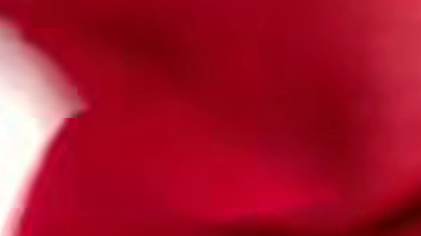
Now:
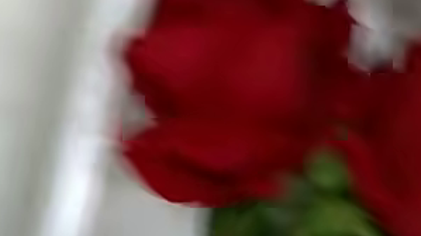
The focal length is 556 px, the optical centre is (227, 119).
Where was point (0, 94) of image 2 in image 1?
out of view
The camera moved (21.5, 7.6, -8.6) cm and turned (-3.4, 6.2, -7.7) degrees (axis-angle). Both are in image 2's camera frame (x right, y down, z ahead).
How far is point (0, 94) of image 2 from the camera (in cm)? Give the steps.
Same point in image 1: out of view, so can't triangulate
Estimated depth ≈ 21.9 cm
